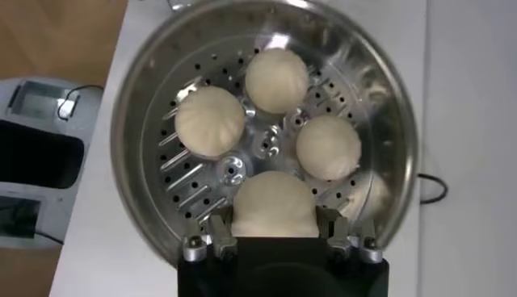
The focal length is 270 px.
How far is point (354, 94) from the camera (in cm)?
33.1
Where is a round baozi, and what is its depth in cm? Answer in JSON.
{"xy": [211, 119], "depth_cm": 26.2}
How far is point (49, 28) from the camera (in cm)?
105.6
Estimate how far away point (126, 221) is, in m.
0.415
